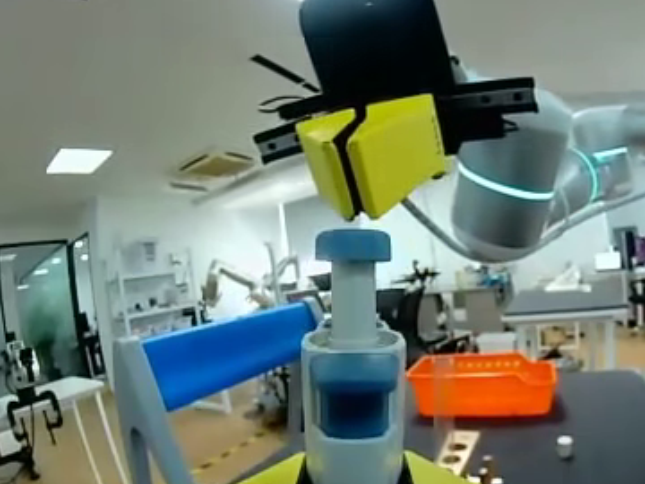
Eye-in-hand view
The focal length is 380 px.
distance from camera to the spot at pixel (x=119, y=307)? ~4.35 meters.
Depth of the spot at pixel (x=47, y=458) from the viewer? ~2.12 meters.
depth from camera for the spot at pixel (x=556, y=27) ~2.04 meters.
Say the depth of the spot at pixel (x=167, y=11). ~1.75 meters.
What is the depth separation between the spot at pixel (x=190, y=9) and the spot at pixel (x=552, y=31), the farther of the two? ~0.31 meters.
